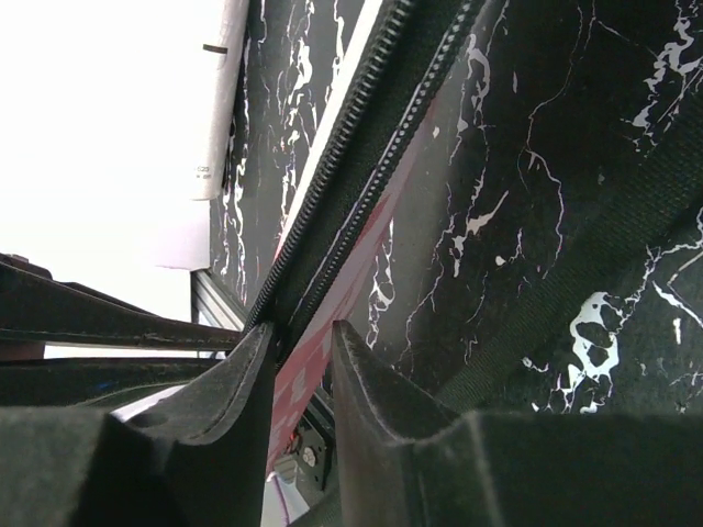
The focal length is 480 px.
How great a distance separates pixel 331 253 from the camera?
12.2cm

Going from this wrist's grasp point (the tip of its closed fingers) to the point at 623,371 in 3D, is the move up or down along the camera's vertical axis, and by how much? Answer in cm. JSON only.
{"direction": "down", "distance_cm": 2.9}

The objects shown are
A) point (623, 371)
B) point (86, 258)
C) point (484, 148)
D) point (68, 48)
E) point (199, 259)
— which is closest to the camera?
point (623, 371)

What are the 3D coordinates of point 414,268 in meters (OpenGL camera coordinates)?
(0.043, -0.003, -0.336)

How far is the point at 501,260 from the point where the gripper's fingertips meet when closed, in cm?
16.4

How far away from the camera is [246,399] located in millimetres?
85

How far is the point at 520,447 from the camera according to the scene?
1.32 inches

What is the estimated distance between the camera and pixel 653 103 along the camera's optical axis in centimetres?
20.7

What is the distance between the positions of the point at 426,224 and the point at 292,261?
207 millimetres

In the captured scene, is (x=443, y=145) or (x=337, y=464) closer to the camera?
(x=337, y=464)

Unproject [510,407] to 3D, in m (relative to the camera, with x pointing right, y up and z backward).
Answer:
(0.092, -0.084, -0.285)

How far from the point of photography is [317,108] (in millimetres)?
409

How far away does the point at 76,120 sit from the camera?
579 mm

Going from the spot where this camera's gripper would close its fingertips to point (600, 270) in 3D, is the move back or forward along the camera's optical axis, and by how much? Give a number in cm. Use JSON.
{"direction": "forward", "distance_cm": 8.5}

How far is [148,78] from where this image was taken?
2.000 ft

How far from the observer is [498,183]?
272mm

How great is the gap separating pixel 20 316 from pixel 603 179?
235mm

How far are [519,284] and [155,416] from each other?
0.765 ft

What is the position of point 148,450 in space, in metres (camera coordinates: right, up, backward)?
(-0.015, -0.014, -0.033)

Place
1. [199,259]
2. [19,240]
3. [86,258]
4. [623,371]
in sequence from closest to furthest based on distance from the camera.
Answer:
[623,371] < [19,240] < [86,258] < [199,259]

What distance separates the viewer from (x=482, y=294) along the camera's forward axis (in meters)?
0.291

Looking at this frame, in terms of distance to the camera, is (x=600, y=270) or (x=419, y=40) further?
(x=600, y=270)

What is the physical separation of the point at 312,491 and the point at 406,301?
0.284 meters

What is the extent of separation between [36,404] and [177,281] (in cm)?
65.7

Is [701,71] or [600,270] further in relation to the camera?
[600,270]

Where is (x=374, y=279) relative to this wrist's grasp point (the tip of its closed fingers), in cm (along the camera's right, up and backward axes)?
(3.2, 0.9, -22.8)
